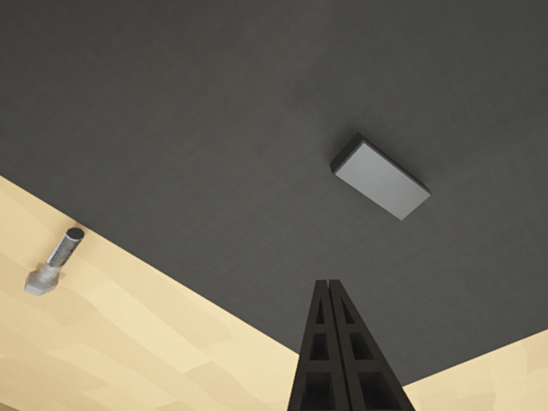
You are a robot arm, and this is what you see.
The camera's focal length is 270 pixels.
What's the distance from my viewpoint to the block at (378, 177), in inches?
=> 5.5
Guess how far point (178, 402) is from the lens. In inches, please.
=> 12.8
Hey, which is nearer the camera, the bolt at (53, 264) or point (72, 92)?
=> point (72, 92)
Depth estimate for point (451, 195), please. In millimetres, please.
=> 160
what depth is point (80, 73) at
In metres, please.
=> 0.133
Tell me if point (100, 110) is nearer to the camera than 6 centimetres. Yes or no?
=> No
